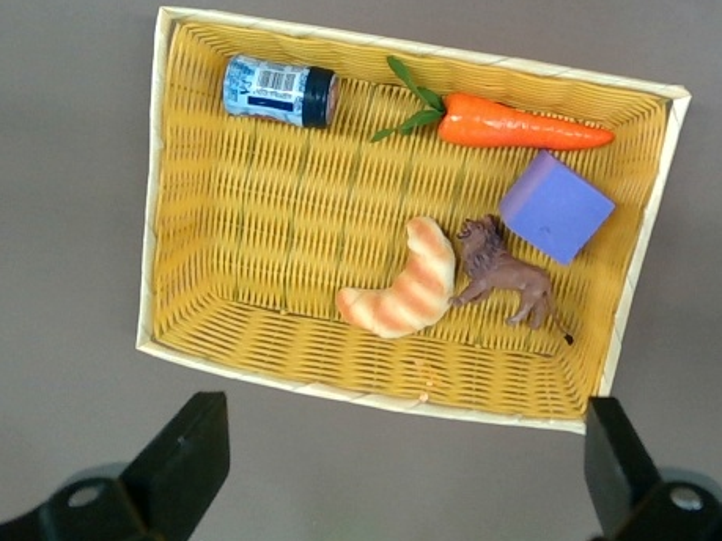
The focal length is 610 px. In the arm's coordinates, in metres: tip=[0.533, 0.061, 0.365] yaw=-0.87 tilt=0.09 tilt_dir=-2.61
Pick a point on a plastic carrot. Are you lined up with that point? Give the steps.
Plastic carrot: at (472, 121)
Spot straight below the gripper: (443, 169)
Error right in the picture ≈ 0.024 m
Error up in the picture ≈ 0.044 m
Picture right, in the arm's axes = (cos(yaw), sin(yaw)) = (cos(-0.87), sin(-0.87)) = (0.645, -0.764)
Picture up, in the arm's axes = (-sin(yaw), cos(yaw)) = (0.764, 0.645)
Move = error right × picture right + error up × picture up = 0.024 × (0.645, -0.764) + 0.044 × (0.764, 0.645) = (0.049, 0.010) m
New position = tip + move = (0.533, 0.061) + (0.049, 0.010) = (0.582, 0.071) m
Distance to move = √(0.049² + 0.010²) = 0.050 m
Lined up (within 0.02 m)? 0.050 ≥ 0.02, so no
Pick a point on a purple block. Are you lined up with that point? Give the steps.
Purple block: at (549, 208)
Spot straight below the gripper: (443, 169)
Error right in the picture ≈ 0.081 m
Error up in the picture ≈ -0.020 m
Picture right, in the arm's axes = (cos(yaw), sin(yaw)) = (cos(-0.87), sin(-0.87)) = (0.645, -0.764)
Picture up, in the arm's axes = (-sin(yaw), cos(yaw)) = (0.764, 0.645)
Move = error right × picture right + error up × picture up = 0.081 × (0.645, -0.764) + (-0.020) × (0.764, 0.645) = (0.037, -0.075) m
New position = tip + move = (0.533, 0.061) + (0.037, -0.075) = (0.570, -0.014) m
Distance to move = √(0.037² + (-0.075)²) = 0.084 m
Lined up (within 0.02 m)? 0.084 ≥ 0.02, so no
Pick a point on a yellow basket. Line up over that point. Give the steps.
Yellow basket: at (272, 216)
Spot straight below the gripper: (443, 169)
Error right in the picture ≈ -0.151 m
Error up in the picture ≈ -0.040 m
Picture right, in the arm's axes = (cos(yaw), sin(yaw)) = (cos(-0.87), sin(-0.87)) = (0.645, -0.764)
Picture up, in the arm's axes = (-sin(yaw), cos(yaw)) = (0.764, 0.645)
Move = error right × picture right + error up × picture up = -0.151 × (0.645, -0.764) + (-0.040) × (0.764, 0.645) = (-0.128, 0.090) m
New position = tip + move = (0.533, 0.061) + (-0.128, 0.090) = (0.405, 0.151) m
Distance to move = √((-0.128)² + 0.090²) = 0.156 m
Lined up before moving (within 0.02 m)? 0.156 ≥ 0.02, so no
